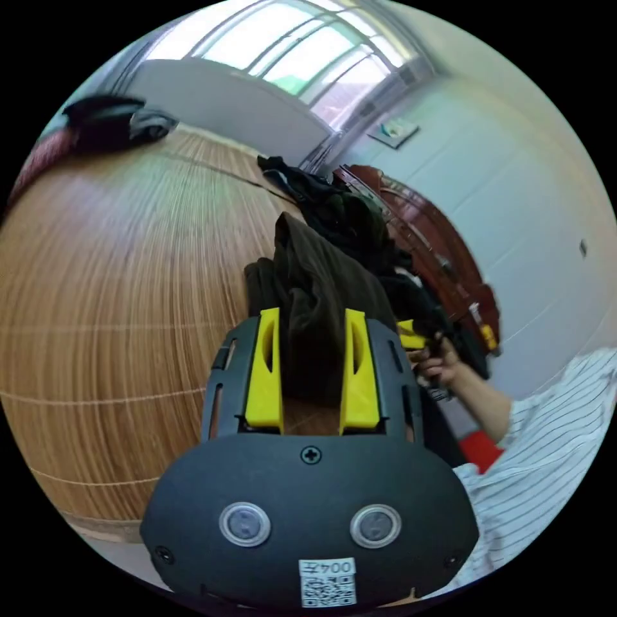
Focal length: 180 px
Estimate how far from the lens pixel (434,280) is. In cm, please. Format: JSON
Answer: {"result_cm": 141.0}
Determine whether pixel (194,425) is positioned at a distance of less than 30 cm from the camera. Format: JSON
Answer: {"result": true}
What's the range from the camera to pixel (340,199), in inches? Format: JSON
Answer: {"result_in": 33.4}
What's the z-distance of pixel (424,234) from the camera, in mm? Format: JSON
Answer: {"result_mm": 1564}
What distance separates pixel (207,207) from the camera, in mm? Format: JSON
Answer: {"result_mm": 378}
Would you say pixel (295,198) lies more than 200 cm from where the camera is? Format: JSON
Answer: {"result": false}
